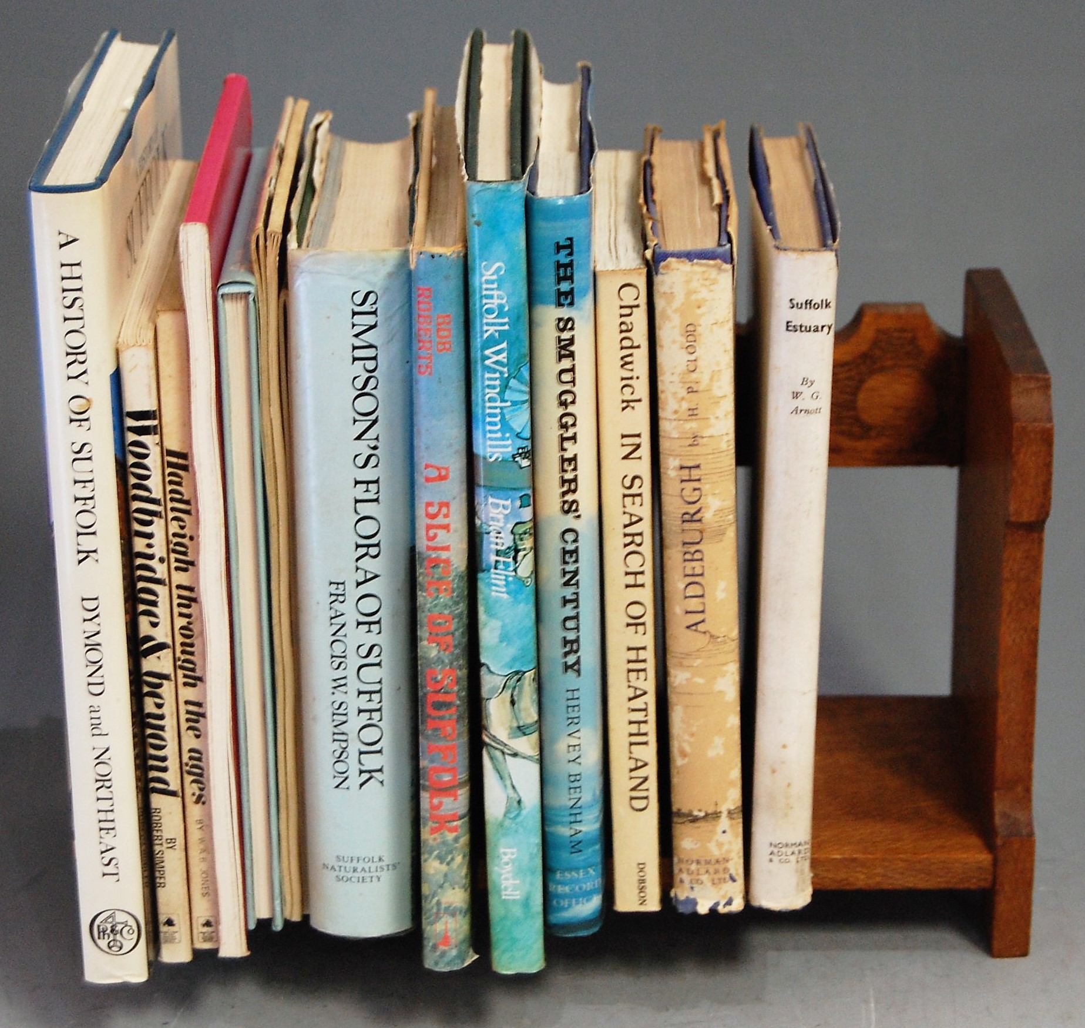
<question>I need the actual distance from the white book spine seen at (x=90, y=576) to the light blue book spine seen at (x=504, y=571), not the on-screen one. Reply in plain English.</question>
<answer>Roughly 0.118 m.</answer>
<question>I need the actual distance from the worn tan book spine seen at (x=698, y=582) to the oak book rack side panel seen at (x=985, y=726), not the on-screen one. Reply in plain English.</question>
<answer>Roughly 0.122 m.</answer>
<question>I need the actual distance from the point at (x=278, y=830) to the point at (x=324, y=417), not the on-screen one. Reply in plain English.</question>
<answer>Roughly 0.128 m.</answer>
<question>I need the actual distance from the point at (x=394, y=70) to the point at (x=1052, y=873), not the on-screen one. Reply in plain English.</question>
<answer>Roughly 0.415 m.</answer>
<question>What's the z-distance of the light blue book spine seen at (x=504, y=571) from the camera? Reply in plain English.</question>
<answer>0.772 m or so.</answer>
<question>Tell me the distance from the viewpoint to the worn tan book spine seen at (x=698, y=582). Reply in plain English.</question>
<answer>The camera is 0.792 m from the worn tan book spine seen at (x=698, y=582).</answer>
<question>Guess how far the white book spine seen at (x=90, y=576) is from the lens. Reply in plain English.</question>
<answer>0.778 m, roughly.</answer>
